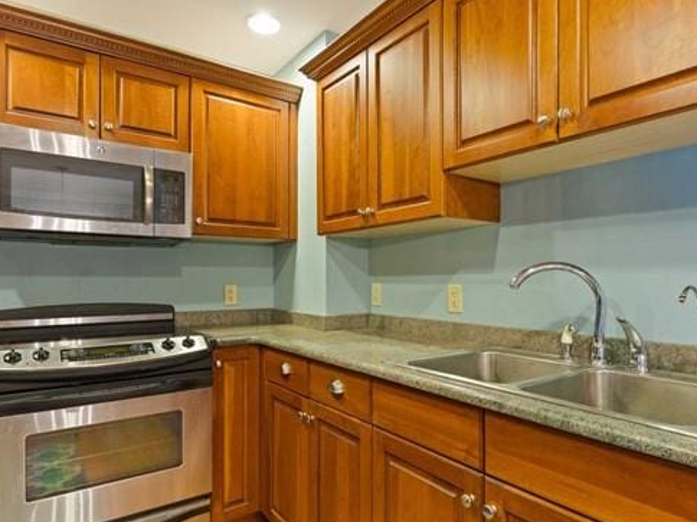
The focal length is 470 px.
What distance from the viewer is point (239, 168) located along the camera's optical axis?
2534mm

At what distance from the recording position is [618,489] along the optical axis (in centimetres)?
91

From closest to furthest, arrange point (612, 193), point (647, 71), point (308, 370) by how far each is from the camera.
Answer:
point (647, 71)
point (612, 193)
point (308, 370)

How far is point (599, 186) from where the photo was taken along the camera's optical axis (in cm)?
158

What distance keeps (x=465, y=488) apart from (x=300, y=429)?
2.88 ft

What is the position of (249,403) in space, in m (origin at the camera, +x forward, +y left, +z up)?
(2.21, 0.46, -0.66)

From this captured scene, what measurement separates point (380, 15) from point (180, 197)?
1233mm

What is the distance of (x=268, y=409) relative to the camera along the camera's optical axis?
2.16 meters

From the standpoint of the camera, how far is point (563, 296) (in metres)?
1.68

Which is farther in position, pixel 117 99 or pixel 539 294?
pixel 117 99

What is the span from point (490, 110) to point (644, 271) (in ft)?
2.28

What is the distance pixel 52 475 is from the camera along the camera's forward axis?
1.74 m

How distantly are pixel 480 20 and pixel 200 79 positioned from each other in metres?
1.46

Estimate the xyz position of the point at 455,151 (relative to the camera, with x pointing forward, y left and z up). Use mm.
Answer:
(1654, -376, 383)

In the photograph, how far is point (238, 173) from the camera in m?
2.53

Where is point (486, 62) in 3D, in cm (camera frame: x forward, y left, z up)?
(154, -45, 65)

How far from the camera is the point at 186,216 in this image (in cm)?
231

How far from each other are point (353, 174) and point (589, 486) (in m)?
1.56

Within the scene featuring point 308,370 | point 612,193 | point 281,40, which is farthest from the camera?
point 281,40

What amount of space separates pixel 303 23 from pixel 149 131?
3.07 ft

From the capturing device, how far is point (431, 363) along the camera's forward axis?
1609 mm

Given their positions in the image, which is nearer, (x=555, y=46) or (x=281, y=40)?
(x=555, y=46)

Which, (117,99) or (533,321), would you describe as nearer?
(533,321)
